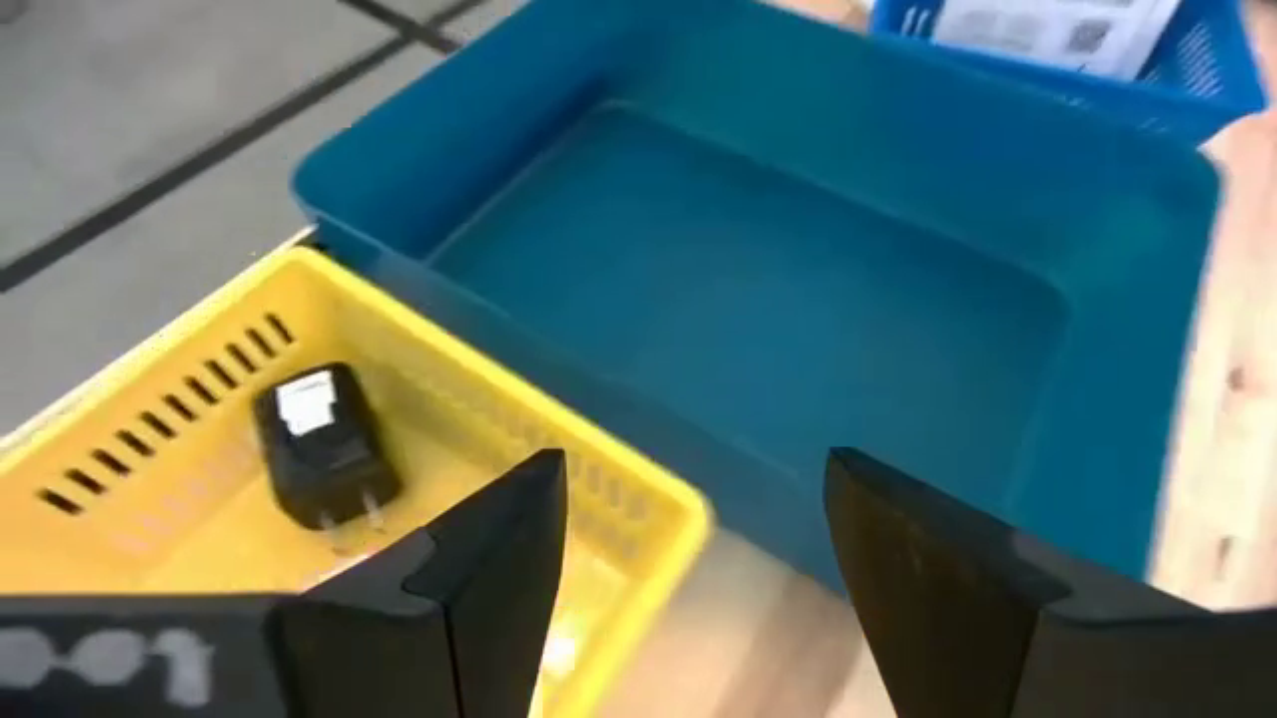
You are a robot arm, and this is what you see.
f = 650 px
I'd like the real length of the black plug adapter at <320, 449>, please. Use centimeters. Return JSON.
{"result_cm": 4.6}
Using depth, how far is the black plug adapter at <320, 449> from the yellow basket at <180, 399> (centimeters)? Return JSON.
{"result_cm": 4.3}
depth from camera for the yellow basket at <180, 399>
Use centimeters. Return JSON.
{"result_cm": 18.5}
